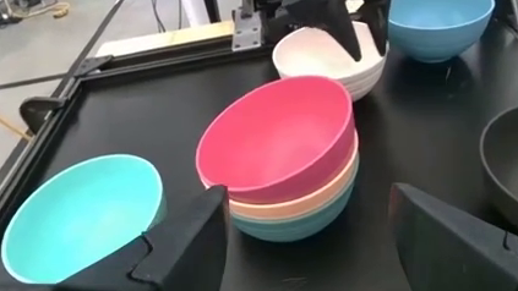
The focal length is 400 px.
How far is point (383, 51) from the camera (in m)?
0.470
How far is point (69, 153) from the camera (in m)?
0.573
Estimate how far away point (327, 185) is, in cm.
32.5
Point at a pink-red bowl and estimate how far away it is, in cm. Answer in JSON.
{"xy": [276, 146], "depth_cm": 42.7}
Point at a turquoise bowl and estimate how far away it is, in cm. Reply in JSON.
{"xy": [96, 206], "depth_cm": 43.5}
